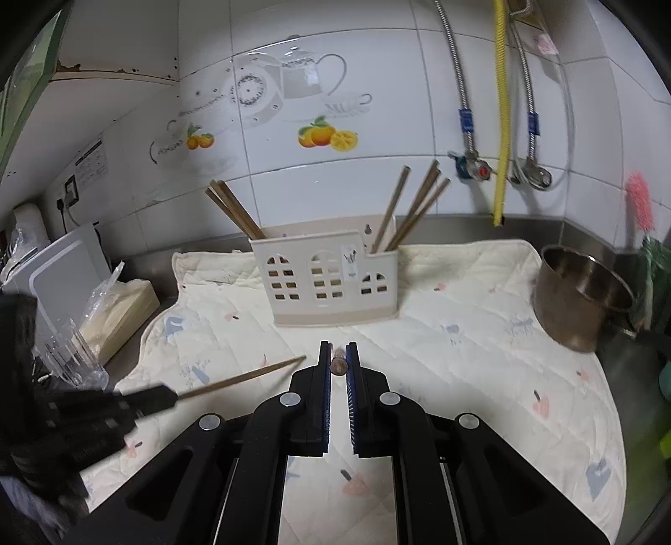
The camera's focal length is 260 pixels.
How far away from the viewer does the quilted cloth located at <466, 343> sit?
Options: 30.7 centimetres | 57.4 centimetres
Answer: 30.7 centimetres
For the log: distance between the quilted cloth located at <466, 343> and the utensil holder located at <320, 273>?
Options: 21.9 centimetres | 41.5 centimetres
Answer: 21.9 centimetres
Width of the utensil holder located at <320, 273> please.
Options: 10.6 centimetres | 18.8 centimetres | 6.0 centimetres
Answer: 18.8 centimetres
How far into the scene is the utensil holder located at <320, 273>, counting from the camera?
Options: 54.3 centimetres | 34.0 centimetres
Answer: 34.0 centimetres
